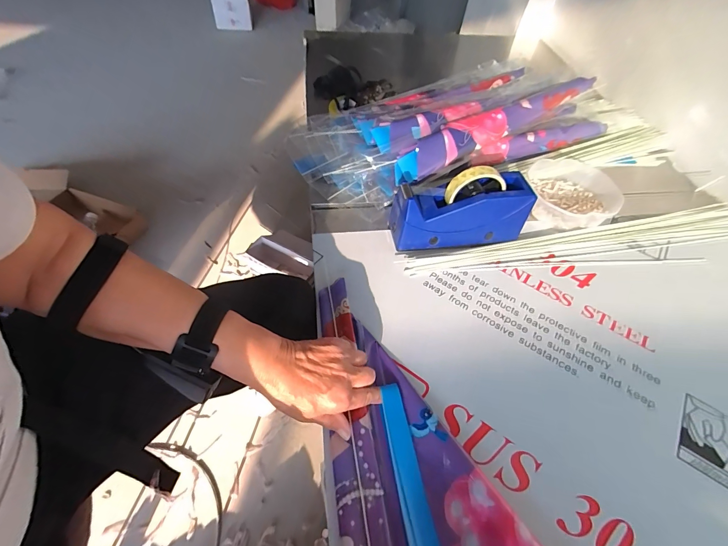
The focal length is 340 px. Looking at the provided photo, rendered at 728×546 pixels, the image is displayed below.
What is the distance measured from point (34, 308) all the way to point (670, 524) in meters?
0.614

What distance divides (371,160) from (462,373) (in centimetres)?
35.9

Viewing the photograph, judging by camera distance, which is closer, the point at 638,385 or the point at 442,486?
the point at 442,486

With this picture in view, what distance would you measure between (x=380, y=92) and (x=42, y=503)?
83.8 centimetres

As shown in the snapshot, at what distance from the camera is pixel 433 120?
58.7 centimetres

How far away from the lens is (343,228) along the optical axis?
56.4 cm

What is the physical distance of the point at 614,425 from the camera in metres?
0.391

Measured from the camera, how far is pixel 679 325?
480 millimetres

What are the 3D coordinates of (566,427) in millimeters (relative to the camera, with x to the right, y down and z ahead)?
(233, 178, 387)

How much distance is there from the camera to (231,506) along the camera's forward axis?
69.3 centimetres

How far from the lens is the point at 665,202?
2.098ft

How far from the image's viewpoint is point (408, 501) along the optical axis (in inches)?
13.50

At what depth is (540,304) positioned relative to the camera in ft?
1.600

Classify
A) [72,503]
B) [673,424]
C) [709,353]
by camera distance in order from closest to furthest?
[72,503] < [673,424] < [709,353]

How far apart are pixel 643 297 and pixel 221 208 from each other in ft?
3.869

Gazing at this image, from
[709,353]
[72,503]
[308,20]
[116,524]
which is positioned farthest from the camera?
[308,20]

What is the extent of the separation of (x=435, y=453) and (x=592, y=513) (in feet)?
0.539

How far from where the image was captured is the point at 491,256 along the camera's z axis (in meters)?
0.537

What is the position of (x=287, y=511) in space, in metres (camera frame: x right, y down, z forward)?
(-0.158, 0.491, 0.694)

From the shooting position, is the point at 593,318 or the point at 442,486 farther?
the point at 593,318

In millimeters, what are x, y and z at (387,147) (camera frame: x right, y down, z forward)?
(38, -207, 555)

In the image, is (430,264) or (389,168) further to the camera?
(389,168)

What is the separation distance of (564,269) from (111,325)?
1.916 feet
